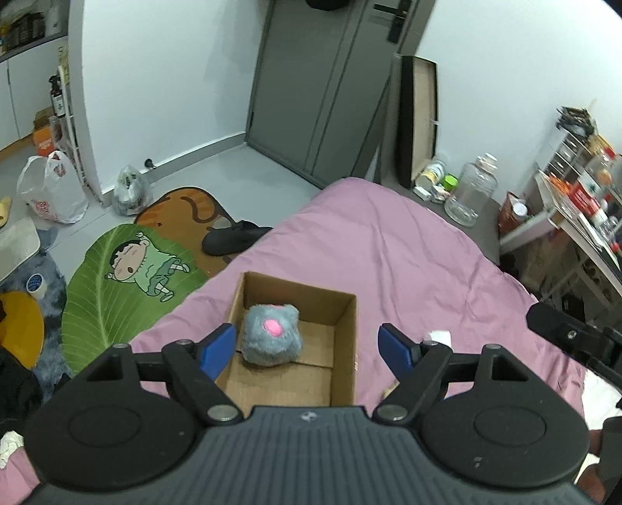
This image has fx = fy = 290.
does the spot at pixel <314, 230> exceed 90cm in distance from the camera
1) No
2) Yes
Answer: 1) No
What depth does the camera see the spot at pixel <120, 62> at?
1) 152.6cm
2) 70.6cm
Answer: 2) 70.6cm
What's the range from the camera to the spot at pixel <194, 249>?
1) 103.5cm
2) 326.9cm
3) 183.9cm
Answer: 1) 103.5cm
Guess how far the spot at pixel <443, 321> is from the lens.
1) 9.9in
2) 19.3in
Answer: 2) 19.3in
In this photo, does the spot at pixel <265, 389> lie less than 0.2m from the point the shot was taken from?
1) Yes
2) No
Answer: 2) No
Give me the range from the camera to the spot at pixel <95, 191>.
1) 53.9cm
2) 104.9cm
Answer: 2) 104.9cm
